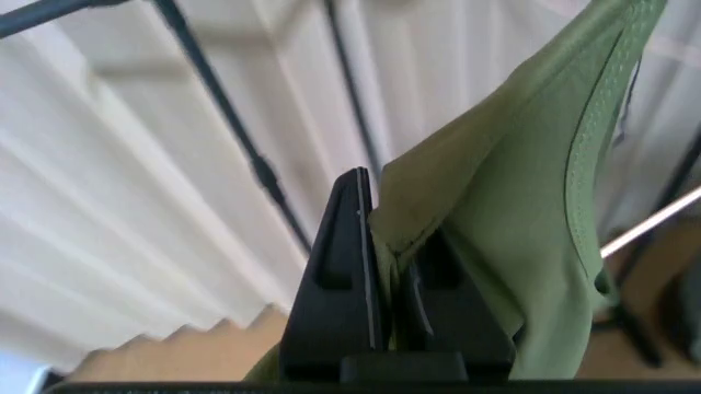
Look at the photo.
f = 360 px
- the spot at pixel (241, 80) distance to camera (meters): 0.633
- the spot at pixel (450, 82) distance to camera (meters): 0.681
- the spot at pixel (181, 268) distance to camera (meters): 0.997
